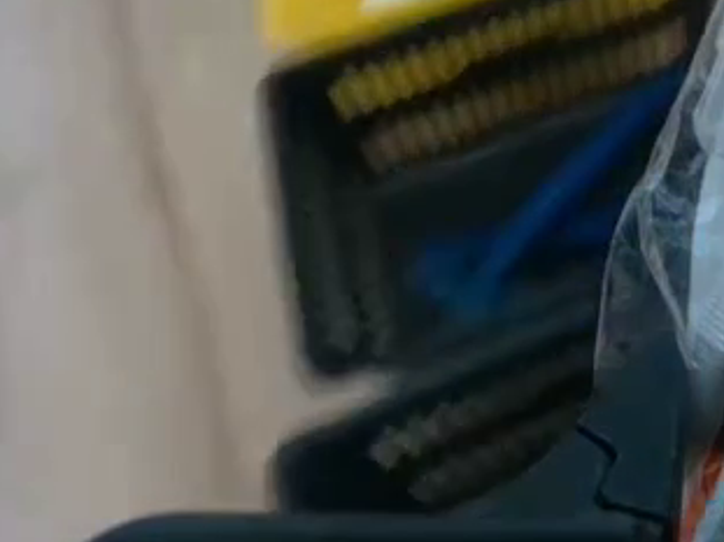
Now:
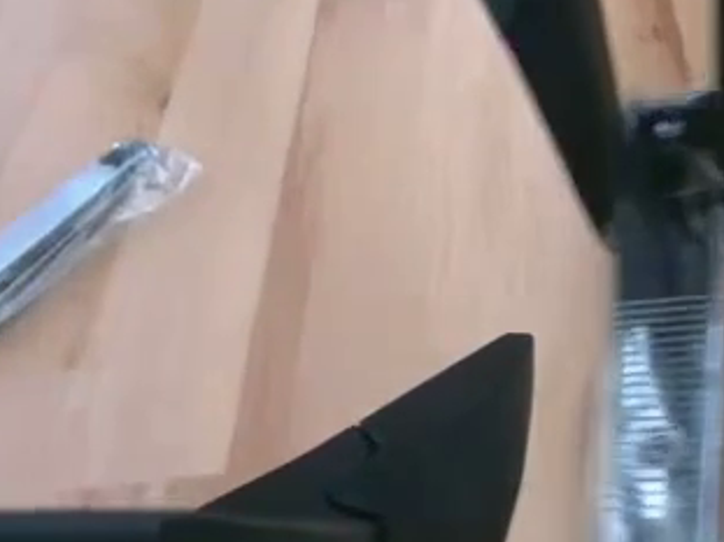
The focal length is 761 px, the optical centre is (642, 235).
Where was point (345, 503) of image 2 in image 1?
on the gripper
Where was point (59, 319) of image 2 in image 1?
out of view
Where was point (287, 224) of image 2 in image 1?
out of view
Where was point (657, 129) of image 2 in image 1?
moved
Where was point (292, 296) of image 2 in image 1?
out of view
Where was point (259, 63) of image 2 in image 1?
out of view
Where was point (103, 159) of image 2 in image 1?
out of view
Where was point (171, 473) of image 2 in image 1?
out of view
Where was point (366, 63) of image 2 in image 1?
out of view
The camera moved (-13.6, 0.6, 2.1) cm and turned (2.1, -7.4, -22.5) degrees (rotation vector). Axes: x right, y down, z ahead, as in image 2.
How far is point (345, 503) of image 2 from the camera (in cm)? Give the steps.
Match in image 1: it moves with the camera, so can't triangulate
Depth by eye ≈ 6.1 cm
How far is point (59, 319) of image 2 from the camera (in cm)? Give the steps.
Match in image 1: out of view, so can't triangulate
Depth by eye ≈ 21.5 cm
